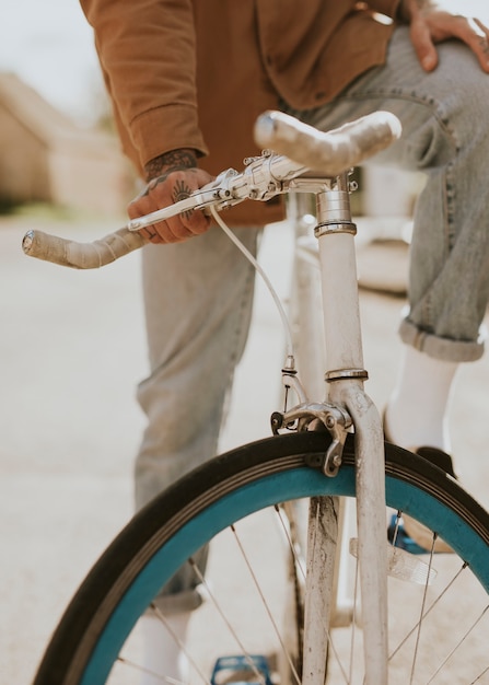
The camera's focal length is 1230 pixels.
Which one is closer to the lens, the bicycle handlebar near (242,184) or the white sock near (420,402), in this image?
The bicycle handlebar.
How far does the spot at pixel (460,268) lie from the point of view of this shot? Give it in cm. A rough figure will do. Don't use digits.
One hundred sixty-two centimetres.
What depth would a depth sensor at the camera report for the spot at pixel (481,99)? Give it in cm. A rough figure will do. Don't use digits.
One hundred sixty centimetres.
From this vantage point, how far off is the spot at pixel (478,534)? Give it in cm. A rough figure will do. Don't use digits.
One hundred thirty-six centimetres.
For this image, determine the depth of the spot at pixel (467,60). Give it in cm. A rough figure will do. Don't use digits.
One hundred sixty-four centimetres.
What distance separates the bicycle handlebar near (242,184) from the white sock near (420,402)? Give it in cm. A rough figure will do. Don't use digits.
Fifty-three centimetres.
